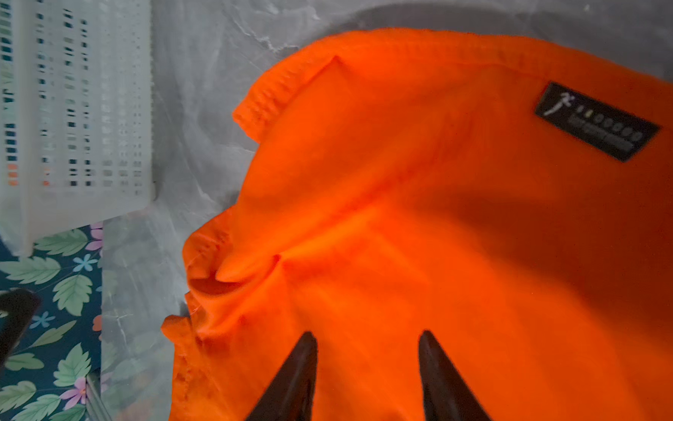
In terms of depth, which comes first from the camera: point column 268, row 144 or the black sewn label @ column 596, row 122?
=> the black sewn label @ column 596, row 122
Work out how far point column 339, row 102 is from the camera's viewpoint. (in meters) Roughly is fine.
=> 0.14 m
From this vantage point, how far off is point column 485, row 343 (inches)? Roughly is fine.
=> 5 in
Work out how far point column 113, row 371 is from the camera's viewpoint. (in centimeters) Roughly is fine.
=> 49 cm
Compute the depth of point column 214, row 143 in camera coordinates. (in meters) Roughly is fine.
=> 0.26 m
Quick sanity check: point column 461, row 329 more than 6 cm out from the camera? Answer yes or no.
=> yes
